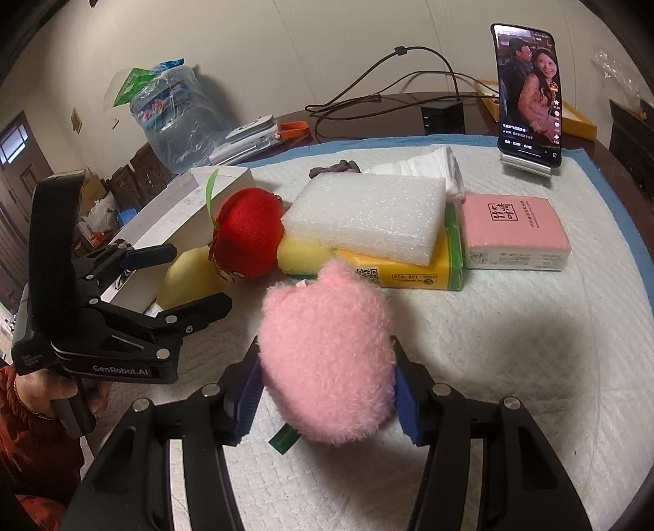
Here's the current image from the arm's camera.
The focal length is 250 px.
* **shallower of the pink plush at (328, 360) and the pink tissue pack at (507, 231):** The pink plush
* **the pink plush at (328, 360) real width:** 5 cm
